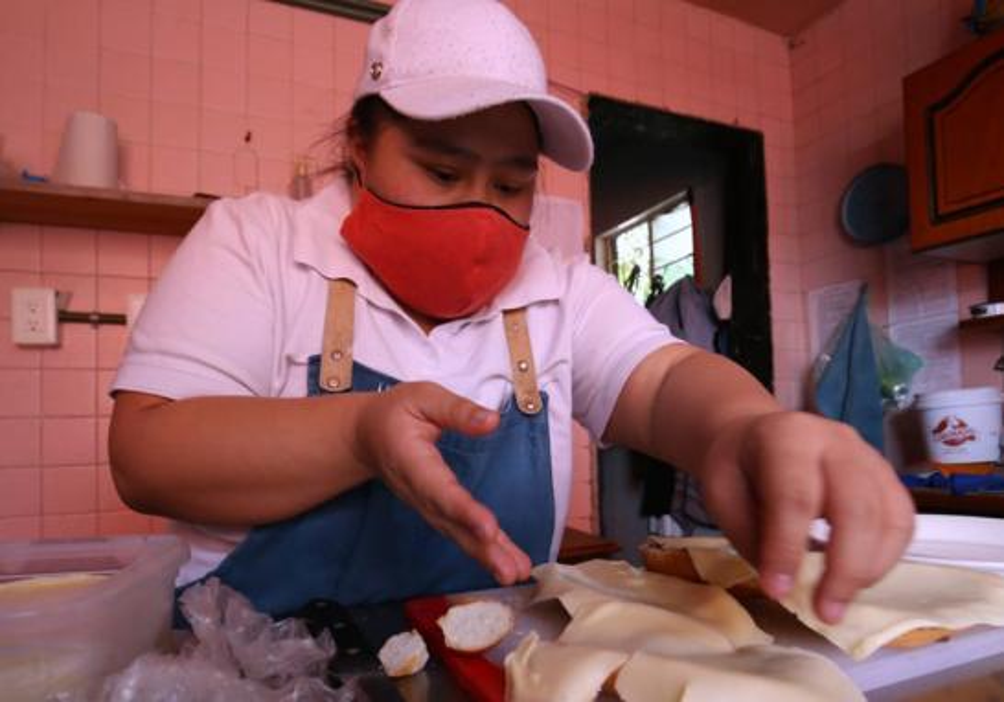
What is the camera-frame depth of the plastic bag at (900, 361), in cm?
225.4
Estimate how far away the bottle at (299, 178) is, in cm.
189.2
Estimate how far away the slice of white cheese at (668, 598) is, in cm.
57.8
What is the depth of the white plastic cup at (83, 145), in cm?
164.0
